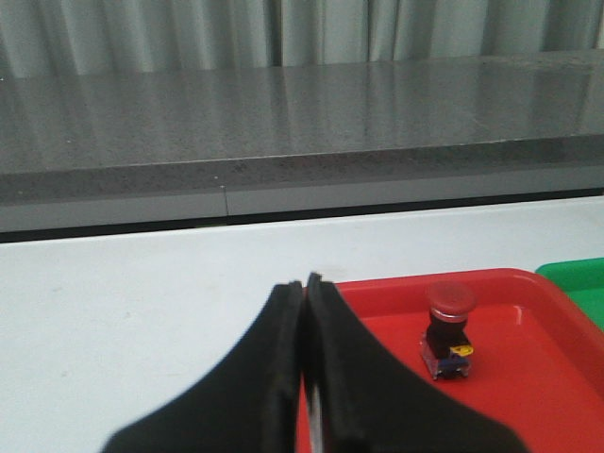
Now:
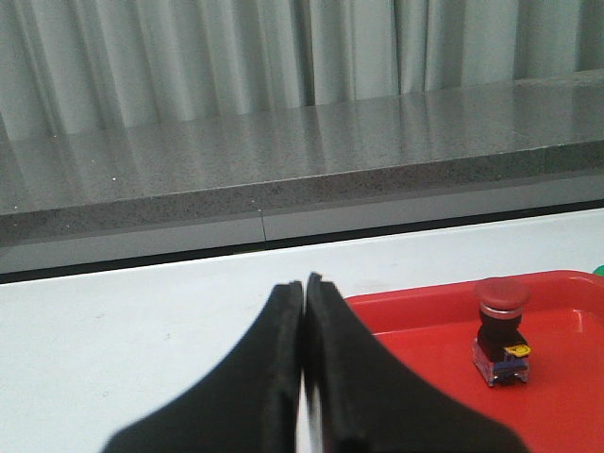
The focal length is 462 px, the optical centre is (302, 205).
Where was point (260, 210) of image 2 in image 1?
[222, 186]
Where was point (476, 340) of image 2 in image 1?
[424, 336]
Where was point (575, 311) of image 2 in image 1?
[516, 307]
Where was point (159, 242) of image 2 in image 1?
[117, 212]
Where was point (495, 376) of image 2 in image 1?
[440, 370]
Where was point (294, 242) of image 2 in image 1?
[256, 218]
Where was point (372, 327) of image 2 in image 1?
hidden
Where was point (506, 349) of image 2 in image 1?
[451, 349]
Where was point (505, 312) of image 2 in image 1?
[453, 317]
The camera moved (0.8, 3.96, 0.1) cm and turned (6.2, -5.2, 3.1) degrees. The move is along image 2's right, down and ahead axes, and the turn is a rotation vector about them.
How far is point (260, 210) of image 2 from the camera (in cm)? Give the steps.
Match in image 1: (222, 186)
Lens distortion: small
With the camera's turn undone = (222, 186) rotated by (-6.2, 5.2, -3.1) degrees = (265, 239)
Shift in y = 239 − 210 = 29 px
Pixels from centre = 239 − 205 = 34 px
Depth = (focal length × move down − pixels from centre × move ahead) / shift = (462 × 3.96 − 34 × 0.1) / 29 = (1829.52 − 3.4) / 29 = 1826.12 / 29 = 63.0 cm
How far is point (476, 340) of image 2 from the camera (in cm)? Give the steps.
Match in image 1: (424, 336)
Lens distortion: small
With the camera's turn undone = (424, 336) rotated by (-6.2, 5.2, -3.1) degrees = (485, 388)
Shift in y = 388 − 340 = 48 px
Pixels from centre = 388 − 205 = 183 px
Depth = (focal length × move down − pixels from centre × move ahead) / shift = (462 × 3.96 − 183 × 0.1) / 48 = (1829.52 − 18.3) / 48 = 1811.22 / 48 = 37.7 cm
